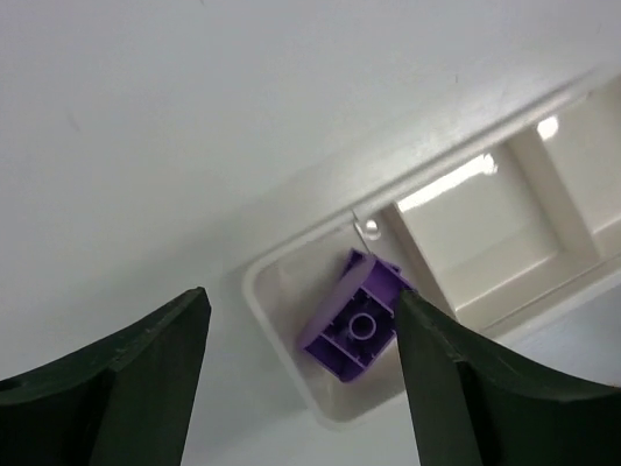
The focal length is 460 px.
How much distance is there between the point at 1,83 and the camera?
28.6 centimetres

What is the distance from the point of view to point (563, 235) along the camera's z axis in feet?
0.91

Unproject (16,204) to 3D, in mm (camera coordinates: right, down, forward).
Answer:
(-184, -18, 288)

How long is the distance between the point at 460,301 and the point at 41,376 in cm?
24.8

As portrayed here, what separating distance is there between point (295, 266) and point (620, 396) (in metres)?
0.25

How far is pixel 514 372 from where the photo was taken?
0.08m

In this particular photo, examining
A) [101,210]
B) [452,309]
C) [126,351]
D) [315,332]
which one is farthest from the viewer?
[101,210]

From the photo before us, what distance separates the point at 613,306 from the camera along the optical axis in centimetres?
28.4

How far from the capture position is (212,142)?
285 mm

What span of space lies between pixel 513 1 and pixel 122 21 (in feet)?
0.79

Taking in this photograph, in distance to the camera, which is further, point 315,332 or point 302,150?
point 302,150

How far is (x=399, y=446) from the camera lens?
0.29 m

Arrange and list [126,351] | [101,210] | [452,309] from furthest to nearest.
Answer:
[101,210], [452,309], [126,351]

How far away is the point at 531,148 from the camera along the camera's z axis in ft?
0.91

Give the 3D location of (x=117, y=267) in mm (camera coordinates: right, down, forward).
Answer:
(-121, 22, 288)

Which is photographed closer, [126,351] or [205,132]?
[126,351]

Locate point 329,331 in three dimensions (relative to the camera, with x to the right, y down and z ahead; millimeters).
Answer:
(9, 49, 225)

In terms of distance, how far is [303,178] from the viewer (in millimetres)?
284

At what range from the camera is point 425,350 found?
0.11 meters

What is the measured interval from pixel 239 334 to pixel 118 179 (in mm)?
123

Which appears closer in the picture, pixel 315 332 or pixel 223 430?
pixel 315 332

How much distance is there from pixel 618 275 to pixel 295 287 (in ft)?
0.57

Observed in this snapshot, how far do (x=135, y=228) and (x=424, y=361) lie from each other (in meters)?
0.23
